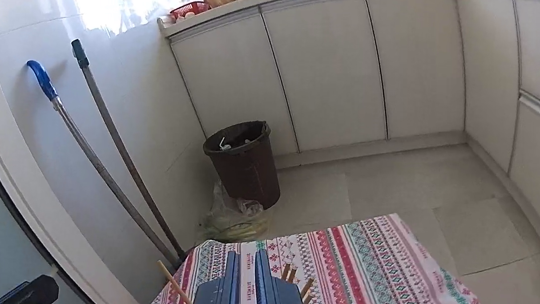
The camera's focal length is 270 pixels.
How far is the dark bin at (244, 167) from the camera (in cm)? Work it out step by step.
Real size ~ 21.4 cm
Edges: (216, 171), (274, 162)
Apparent size = sqrt((274 - 216)**2 + (171 - 162)**2) = 59 px
Distance = focal length * real size / apparent size = 270 * 21.4 / 59 = 97.9 cm
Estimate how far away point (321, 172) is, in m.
1.19
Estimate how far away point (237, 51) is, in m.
0.98
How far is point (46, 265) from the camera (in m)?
0.36
